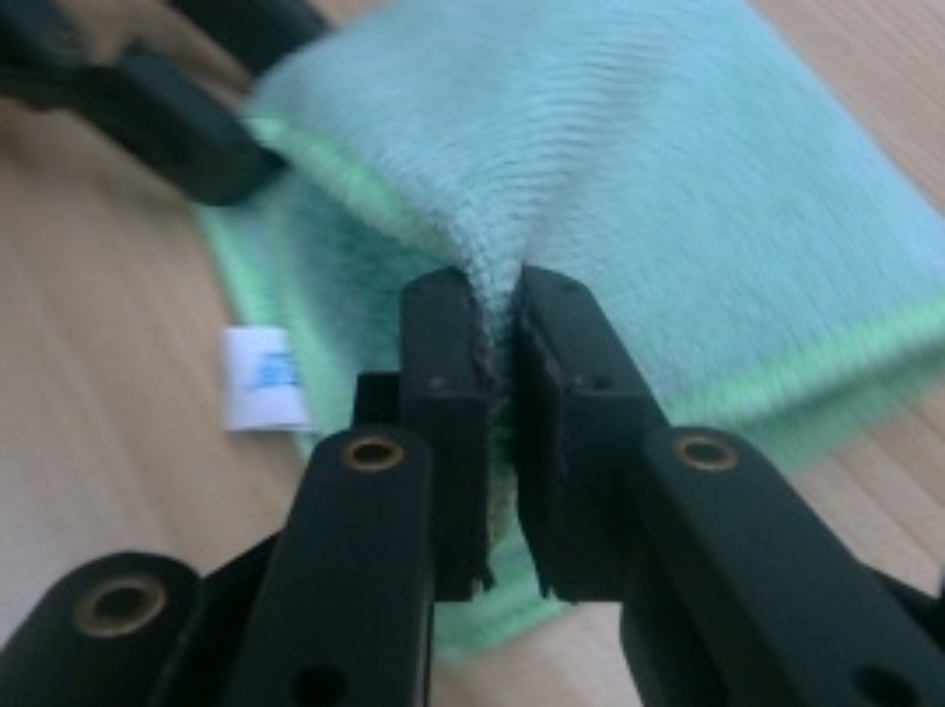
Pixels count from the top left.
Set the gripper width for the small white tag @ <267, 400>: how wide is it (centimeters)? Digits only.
1.3

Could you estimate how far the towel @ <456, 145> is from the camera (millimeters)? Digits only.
124

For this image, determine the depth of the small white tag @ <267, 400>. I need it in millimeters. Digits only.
136

